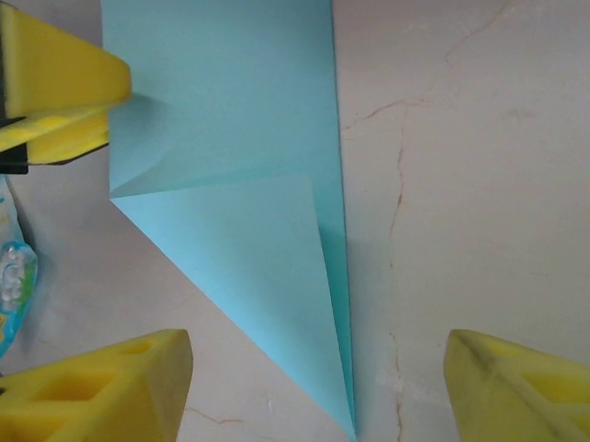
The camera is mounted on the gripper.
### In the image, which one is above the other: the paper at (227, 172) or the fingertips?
The paper at (227, 172)

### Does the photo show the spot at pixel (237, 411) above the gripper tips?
No

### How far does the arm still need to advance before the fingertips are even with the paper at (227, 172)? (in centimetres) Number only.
7.9

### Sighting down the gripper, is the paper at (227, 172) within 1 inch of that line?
No

